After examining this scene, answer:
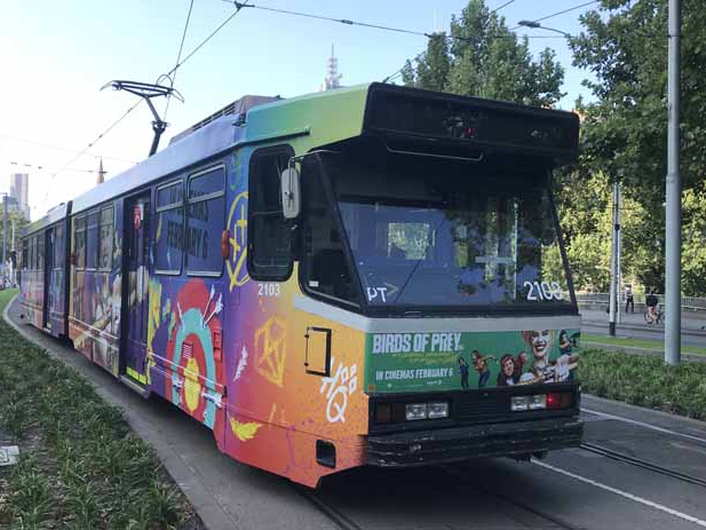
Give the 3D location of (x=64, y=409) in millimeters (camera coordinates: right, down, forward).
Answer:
(-3298, 1649, 8642)

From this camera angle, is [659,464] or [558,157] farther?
[659,464]

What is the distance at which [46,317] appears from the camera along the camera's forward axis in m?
18.2

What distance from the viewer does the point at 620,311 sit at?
1872 inches

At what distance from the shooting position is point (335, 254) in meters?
5.43

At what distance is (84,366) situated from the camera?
13888 millimetres

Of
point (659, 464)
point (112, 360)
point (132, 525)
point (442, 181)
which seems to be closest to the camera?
point (132, 525)

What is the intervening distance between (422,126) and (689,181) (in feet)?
33.2

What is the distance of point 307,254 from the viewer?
5592mm

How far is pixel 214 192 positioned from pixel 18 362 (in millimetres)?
7268

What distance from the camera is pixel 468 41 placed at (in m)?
31.6

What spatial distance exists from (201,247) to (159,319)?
5.28 feet

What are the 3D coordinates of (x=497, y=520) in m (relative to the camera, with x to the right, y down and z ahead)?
(1.06, 1.87, 5.55)

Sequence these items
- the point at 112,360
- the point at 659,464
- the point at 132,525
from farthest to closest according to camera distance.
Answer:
1. the point at 112,360
2. the point at 659,464
3. the point at 132,525

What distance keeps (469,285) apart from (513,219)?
0.71m

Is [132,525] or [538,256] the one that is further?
[538,256]

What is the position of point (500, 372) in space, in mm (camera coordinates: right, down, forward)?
(1093, 796, 5617)

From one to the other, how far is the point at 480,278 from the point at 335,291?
3.73 ft

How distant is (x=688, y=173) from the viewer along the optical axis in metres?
13.4

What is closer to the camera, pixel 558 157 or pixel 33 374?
pixel 558 157

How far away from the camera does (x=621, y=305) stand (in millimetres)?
50561

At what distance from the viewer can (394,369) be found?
5.19 meters

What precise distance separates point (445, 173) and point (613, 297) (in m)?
21.2
